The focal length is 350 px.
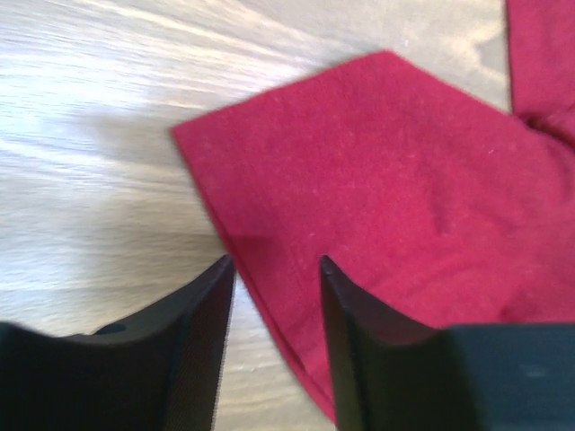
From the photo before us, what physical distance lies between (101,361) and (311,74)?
14.8 cm

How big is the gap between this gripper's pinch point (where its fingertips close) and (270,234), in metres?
0.023

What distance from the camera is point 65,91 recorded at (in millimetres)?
130

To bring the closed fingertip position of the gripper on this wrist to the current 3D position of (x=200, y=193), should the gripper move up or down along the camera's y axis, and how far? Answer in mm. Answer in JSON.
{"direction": "up", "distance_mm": 30}

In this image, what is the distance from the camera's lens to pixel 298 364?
191mm

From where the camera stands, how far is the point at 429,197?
19.5 centimetres

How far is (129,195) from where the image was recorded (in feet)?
0.477

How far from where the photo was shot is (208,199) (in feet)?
0.513

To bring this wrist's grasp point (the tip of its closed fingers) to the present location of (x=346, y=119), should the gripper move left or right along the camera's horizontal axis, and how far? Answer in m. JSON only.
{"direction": "right", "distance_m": 0.034}

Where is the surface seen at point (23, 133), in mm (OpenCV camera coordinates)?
(-98, -32, 129)

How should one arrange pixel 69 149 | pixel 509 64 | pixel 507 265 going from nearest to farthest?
pixel 69 149, pixel 509 64, pixel 507 265

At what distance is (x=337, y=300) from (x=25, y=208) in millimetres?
124

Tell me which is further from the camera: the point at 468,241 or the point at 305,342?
the point at 468,241

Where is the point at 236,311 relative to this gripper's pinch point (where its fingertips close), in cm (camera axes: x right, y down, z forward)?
(-2.0, 2.6, 2.4)

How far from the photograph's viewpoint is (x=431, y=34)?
0.179 meters

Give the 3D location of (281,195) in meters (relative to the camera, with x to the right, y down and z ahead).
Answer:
(-0.004, -0.012, 0.167)

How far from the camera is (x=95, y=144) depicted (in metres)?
0.137

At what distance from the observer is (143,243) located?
15.1cm

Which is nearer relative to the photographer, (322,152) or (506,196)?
(322,152)

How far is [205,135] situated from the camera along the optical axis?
5.89 inches

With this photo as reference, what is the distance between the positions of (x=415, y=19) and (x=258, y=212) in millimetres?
124

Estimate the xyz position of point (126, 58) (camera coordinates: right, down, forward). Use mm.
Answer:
(-63, -62, 135)

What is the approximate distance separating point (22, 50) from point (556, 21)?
266 mm

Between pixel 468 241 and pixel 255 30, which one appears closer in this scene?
pixel 255 30

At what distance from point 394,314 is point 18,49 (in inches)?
5.99

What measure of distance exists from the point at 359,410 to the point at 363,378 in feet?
0.040

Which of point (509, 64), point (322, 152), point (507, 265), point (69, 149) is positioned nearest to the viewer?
point (69, 149)
